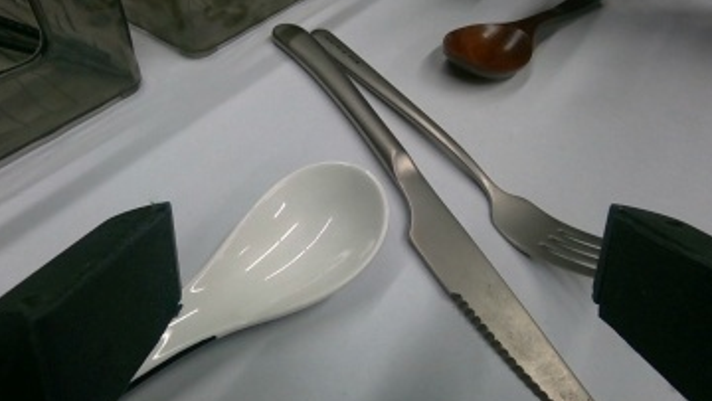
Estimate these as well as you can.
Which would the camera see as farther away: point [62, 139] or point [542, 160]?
Point [542, 160].
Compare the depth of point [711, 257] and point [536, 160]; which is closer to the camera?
Point [711, 257].
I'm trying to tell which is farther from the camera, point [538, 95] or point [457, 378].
Point [538, 95].
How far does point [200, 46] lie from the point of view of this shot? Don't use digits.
Twenty centimetres.
